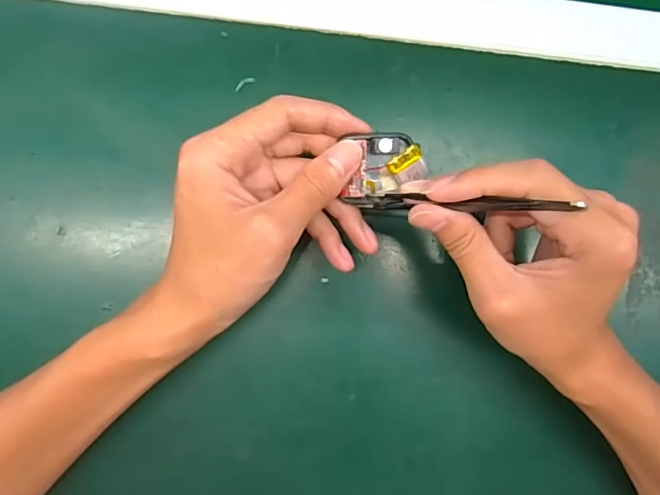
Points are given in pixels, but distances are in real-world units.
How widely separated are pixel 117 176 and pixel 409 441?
0.796ft

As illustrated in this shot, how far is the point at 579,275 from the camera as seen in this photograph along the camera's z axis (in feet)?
0.723

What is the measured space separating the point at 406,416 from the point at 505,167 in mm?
178

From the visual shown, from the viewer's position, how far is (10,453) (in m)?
0.260

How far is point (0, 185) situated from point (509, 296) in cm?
29.5

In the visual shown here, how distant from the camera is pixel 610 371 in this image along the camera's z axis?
0.256 metres

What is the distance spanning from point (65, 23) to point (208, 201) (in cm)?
17.6

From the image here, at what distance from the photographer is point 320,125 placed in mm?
265

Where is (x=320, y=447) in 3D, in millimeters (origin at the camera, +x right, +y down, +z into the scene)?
(-5, 122, 316)

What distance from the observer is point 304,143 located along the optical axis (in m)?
0.278

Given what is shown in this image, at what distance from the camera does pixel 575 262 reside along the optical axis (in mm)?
220

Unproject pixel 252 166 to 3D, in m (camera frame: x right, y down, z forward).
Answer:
(-0.038, -0.041, 0.262)

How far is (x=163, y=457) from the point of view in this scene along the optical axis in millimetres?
313

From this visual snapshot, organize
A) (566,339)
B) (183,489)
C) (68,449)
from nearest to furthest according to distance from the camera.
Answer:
(566,339)
(68,449)
(183,489)

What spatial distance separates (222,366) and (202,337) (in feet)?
0.199

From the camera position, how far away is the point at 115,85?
0.327 m

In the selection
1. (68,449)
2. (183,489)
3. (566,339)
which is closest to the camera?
(566,339)

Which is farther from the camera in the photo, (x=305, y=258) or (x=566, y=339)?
(x=305, y=258)

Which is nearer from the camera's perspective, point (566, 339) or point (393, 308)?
point (566, 339)

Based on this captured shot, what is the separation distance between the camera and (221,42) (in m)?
0.323

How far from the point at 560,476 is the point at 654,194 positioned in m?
0.199

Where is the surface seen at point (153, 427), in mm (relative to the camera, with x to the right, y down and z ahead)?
(-102, 105, 312)

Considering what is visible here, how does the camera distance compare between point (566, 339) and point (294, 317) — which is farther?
point (294, 317)
